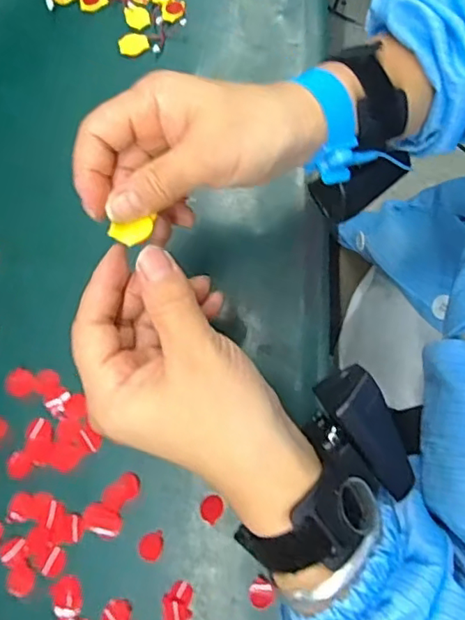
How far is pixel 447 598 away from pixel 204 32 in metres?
0.430

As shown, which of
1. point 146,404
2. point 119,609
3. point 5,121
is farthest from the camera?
point 5,121

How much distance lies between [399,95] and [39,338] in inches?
11.80

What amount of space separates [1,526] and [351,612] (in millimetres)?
235

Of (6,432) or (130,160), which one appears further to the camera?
(6,432)

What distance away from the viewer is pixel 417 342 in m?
0.427

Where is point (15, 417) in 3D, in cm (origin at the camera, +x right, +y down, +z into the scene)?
(-14.4, 6.6, 40.6)

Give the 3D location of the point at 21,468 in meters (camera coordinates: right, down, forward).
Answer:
(-0.135, 0.097, 0.401)

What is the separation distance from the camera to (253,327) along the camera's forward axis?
409mm

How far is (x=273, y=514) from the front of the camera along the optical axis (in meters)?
0.268

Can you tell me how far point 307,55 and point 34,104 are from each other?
0.234 m

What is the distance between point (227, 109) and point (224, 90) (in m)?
0.012

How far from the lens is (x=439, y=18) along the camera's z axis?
269 millimetres

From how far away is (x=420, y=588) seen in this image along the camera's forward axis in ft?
0.837

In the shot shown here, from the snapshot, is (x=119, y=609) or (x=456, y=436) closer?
(x=456, y=436)

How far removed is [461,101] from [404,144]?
0.068 meters

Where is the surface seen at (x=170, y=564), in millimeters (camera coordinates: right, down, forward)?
(-35, 152, 386)

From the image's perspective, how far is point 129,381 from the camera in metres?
0.267

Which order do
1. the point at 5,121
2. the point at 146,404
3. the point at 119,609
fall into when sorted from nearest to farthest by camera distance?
the point at 146,404, the point at 119,609, the point at 5,121

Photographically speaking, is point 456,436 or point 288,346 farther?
point 288,346

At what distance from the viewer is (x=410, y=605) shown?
9.90 inches

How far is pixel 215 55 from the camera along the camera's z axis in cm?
43.8

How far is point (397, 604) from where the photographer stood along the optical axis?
25.3 centimetres
